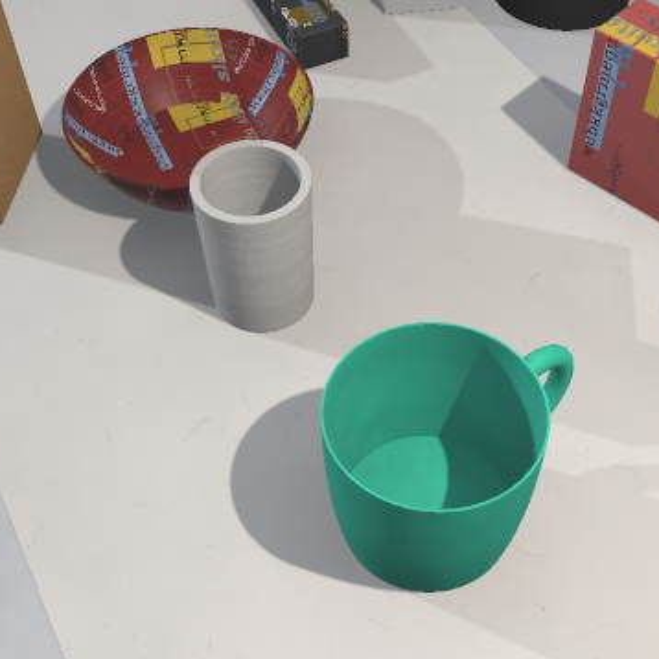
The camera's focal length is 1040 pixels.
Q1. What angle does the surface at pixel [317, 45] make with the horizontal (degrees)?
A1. 90 deg

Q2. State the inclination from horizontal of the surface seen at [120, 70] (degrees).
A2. 64 deg

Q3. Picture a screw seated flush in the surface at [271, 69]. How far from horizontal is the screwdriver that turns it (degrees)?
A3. 27 deg

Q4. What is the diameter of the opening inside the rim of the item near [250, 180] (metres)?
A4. 0.047 m

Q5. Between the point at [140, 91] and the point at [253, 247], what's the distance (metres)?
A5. 0.200 m

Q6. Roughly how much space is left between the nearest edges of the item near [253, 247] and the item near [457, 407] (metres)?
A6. 0.079 m

